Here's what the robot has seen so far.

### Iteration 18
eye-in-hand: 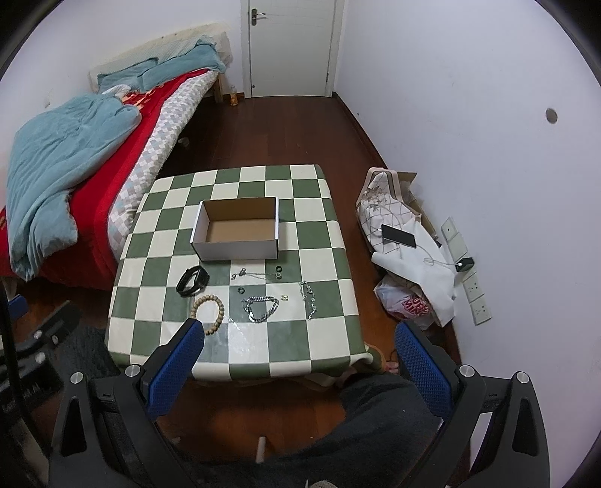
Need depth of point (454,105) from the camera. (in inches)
Roughly 24.3 inches
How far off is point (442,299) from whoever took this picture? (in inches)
Roughly 26.7 inches
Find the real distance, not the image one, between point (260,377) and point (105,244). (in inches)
Roughly 23.0 inches

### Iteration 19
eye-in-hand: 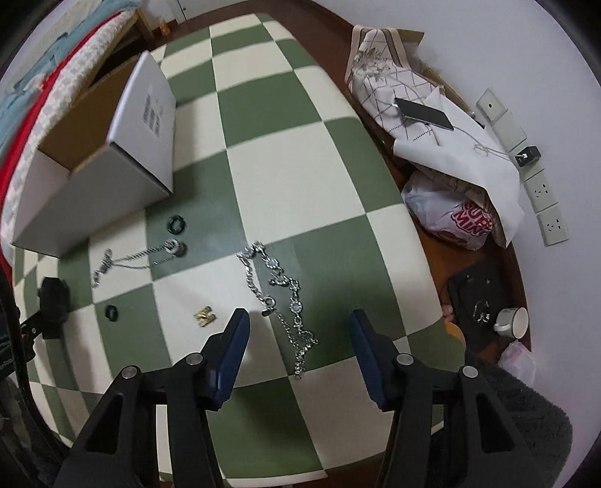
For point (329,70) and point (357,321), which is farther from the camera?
Point (329,70)
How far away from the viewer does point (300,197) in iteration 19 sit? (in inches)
Roughly 5.6 inches
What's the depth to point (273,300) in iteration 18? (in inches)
Roughly 17.7 inches

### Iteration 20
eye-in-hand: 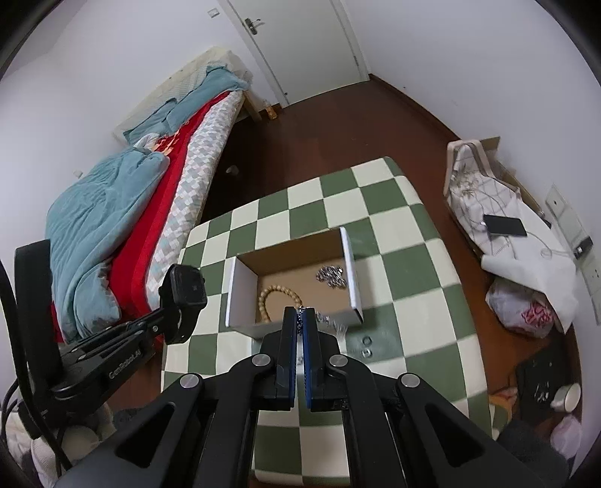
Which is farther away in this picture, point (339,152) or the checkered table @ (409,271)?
Point (339,152)
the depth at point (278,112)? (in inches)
Roughly 77.0 inches
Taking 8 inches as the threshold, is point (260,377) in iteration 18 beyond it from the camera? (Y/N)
Y

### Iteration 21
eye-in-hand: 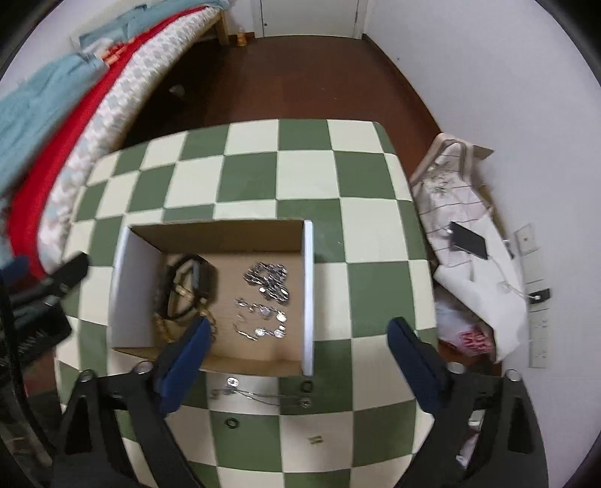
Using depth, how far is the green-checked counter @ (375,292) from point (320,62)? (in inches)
Roughly 61.5 inches
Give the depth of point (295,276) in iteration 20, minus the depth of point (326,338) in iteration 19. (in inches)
10.1 inches
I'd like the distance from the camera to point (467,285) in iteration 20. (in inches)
Roughly 24.8 inches
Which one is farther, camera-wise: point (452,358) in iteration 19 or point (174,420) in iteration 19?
Point (452,358) in iteration 19
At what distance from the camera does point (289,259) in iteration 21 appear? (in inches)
Roughly 9.5 inches
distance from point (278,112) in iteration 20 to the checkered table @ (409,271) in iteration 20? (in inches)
Roughly 86.6 inches
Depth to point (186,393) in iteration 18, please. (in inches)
Roughly 26.5 inches
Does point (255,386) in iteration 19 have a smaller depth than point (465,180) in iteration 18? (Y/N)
Y
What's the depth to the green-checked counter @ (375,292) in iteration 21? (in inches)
Roughly 9.2 inches
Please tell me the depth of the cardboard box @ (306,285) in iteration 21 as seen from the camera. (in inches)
Roughly 6.5 inches
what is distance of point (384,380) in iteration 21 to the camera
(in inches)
Roughly 8.1 inches
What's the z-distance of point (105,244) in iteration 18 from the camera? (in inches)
Roughly 20.3 inches
